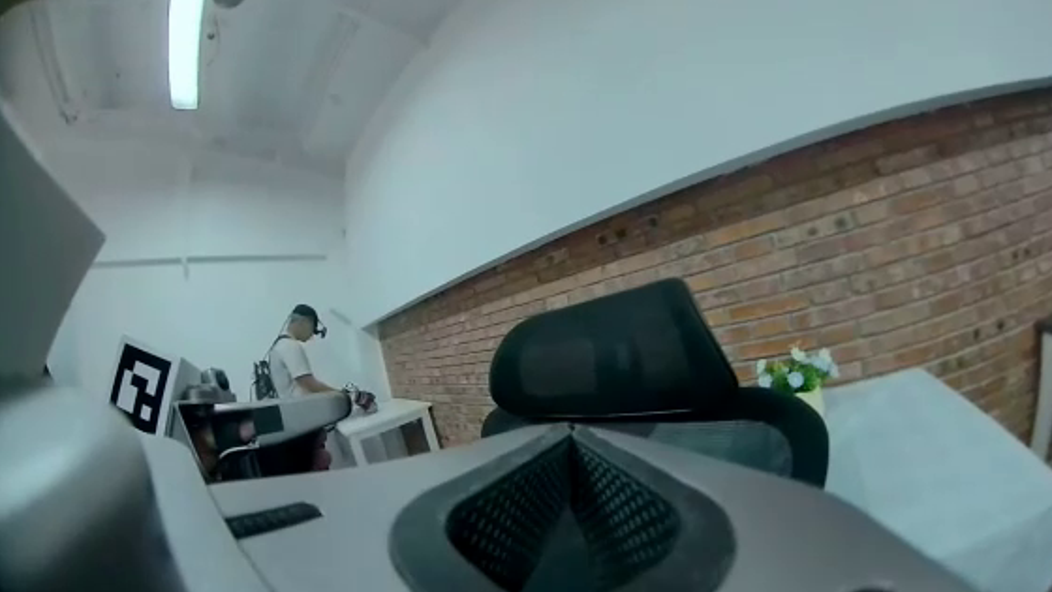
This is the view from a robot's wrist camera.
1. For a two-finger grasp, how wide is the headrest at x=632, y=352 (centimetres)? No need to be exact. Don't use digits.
sixteen centimetres
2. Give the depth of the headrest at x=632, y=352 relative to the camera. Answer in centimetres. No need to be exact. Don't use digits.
thirty-two centimetres
